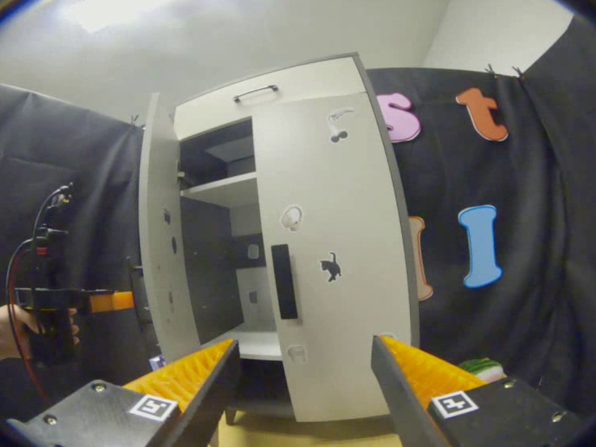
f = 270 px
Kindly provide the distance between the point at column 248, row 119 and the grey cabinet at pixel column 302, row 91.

about 146 mm

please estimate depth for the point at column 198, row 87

about 1900 mm

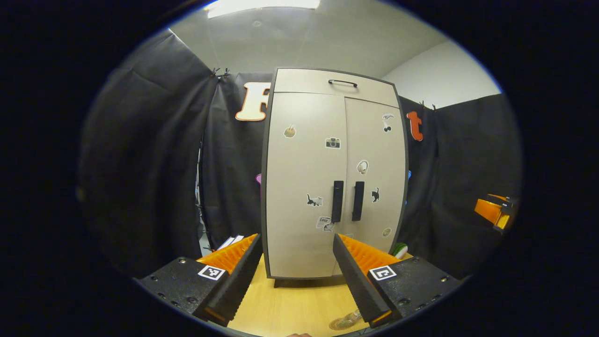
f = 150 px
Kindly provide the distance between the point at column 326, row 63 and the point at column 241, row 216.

about 2206 mm

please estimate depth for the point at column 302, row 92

about 455 mm

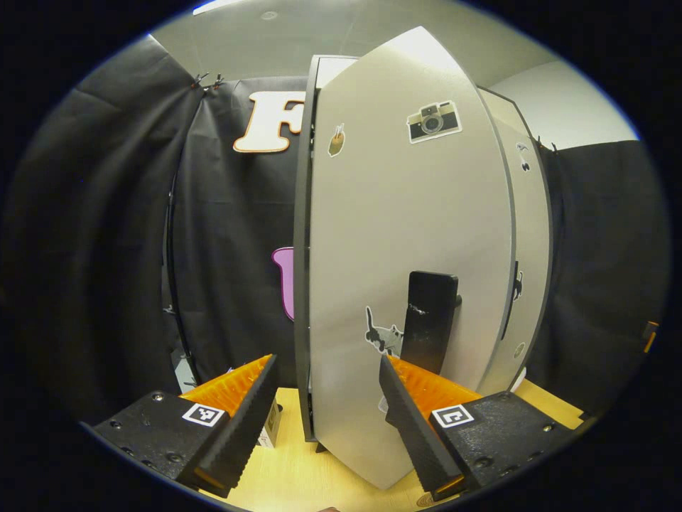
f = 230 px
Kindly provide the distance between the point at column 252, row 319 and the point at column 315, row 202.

about 538 mm

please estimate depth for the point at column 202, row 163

about 572 mm

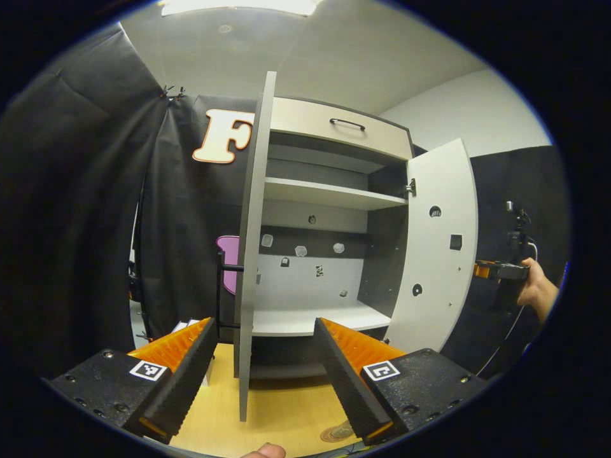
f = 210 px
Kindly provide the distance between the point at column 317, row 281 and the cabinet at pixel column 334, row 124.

about 632 mm

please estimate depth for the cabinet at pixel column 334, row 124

about 516 mm

